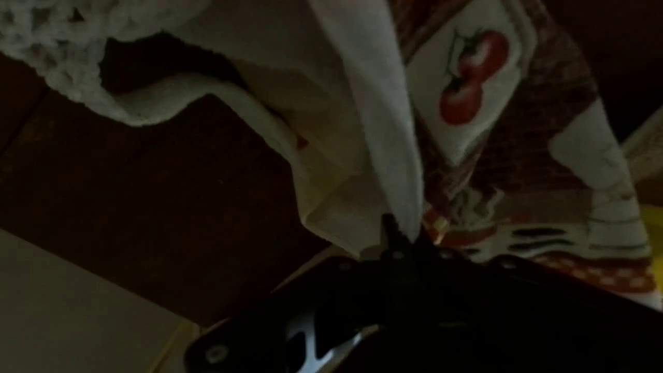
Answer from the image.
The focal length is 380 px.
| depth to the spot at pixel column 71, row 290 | 1.405 m |
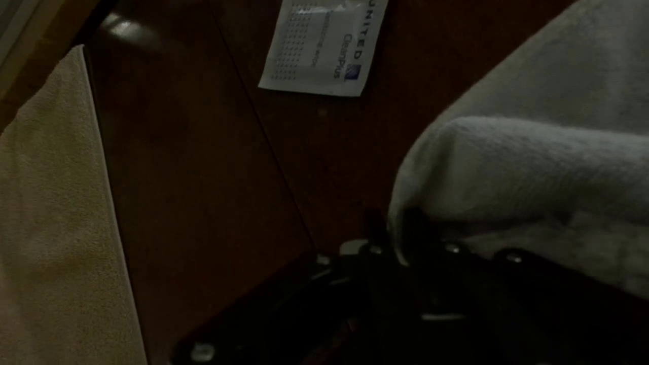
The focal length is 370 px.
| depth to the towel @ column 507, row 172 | 0.137 m |
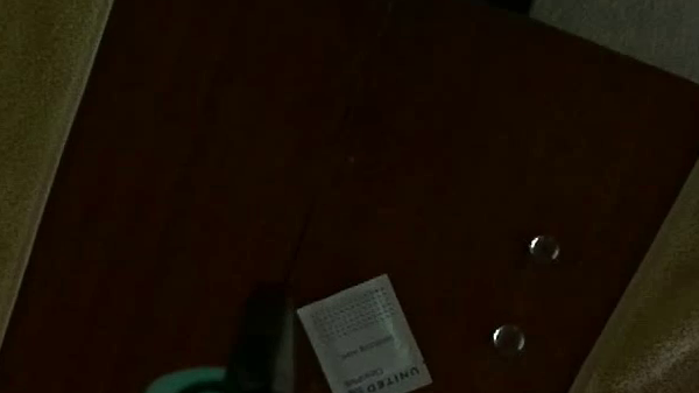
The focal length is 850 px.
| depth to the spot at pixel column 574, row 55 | 0.540 m |
